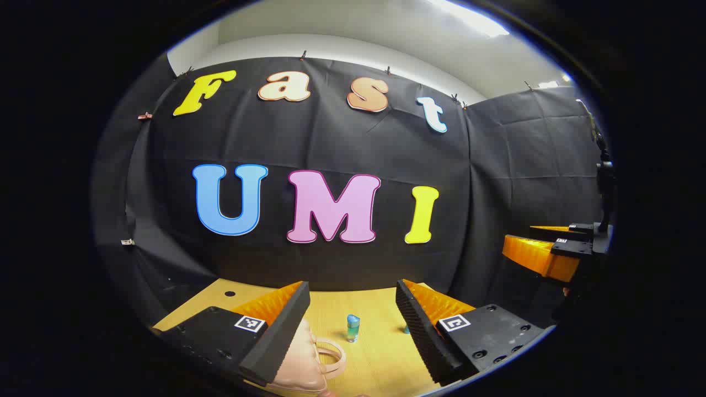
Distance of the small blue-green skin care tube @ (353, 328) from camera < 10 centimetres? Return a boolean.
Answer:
False
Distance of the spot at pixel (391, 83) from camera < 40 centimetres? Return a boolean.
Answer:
False
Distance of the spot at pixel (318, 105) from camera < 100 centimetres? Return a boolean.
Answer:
True
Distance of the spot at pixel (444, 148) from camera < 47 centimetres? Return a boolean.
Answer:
False
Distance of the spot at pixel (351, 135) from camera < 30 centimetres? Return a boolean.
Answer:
False
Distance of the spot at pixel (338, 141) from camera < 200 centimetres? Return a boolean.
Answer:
True
